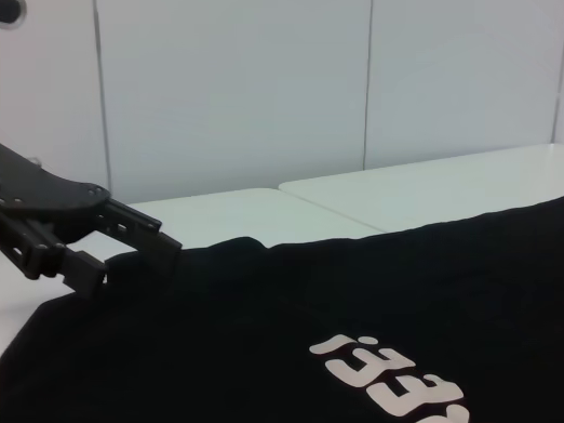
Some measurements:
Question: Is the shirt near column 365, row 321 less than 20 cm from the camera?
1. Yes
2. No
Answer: 2. No

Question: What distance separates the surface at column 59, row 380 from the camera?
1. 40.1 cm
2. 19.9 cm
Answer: 1. 40.1 cm

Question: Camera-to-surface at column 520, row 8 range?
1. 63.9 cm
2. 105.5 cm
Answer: 2. 105.5 cm

